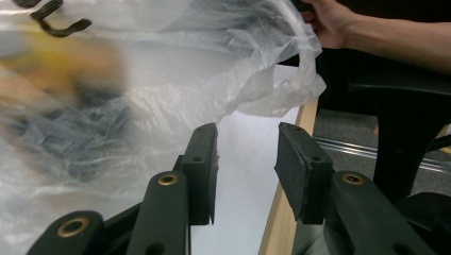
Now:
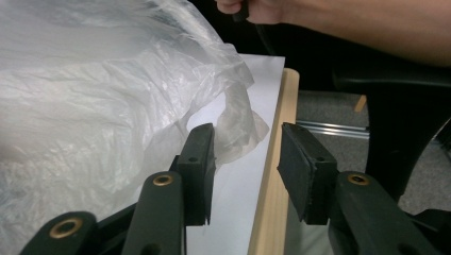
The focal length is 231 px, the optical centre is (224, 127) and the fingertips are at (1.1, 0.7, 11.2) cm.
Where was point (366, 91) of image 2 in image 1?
[376, 96]
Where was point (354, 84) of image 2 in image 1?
[365, 88]
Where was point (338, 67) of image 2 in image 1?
[353, 75]
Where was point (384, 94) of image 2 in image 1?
[393, 99]
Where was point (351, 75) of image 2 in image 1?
[364, 82]
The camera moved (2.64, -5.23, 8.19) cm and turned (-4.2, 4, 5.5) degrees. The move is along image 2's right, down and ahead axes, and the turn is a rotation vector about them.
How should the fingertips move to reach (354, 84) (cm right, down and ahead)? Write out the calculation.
Same point in image 1: (365, 88)
Lens distortion: small
Without the rotation = (365, 88) rotated by (4.2, -4, -5.5) degrees = (341, 60)
Disparity in y = 60 - 84 = -24 px
Pixels from centre = 60 - 127 = -67 px
Depth = (focal length * move down - pixels from centre * move ahead) / disparity = (231 * (-5.23) - (-67) * 8.19) / (-24) = (-1208.13 - (-548.73)) / (-24) = -659.4 / (-24) = 27.5 cm
Right of the camera: about 15.7 cm
Down from the camera: about -5.1 cm
From the fingertips = (right, down, depth) - fingertips = (15.7, -5.1, 27.5) - (1.1, 0.7, 11.2) = (14.6, -5.8, 16.3) cm
Between the fingers? no
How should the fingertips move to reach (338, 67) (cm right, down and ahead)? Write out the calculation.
Same point in image 1: (353, 75)
Lens distortion: small
Without the rotation = (353, 75) rotated by (4.2, -4, -5.5) degrees = (329, 48)
Disparity in y = 48 - 67 = -19 px
Pixels from centre = 48 - 127 = -79 px
Depth = (focal length * move down - pixels from centre * move ahead) / disparity = (231 * (-5.23) - (-79) * 8.19) / (-19) = (-1208.13 - (-647.01)) / (-19) = -561.12 / (-19) = 29.5 cm
Right of the camera: about 14.8 cm
Down from the camera: about -7.7 cm
From the fingertips = (right, down, depth) - fingertips = (14.8, -7.7, 29.5) - (1.1, 0.7, 11.2) = (13.7, -8.4, 18.3) cm
Between the fingers? no
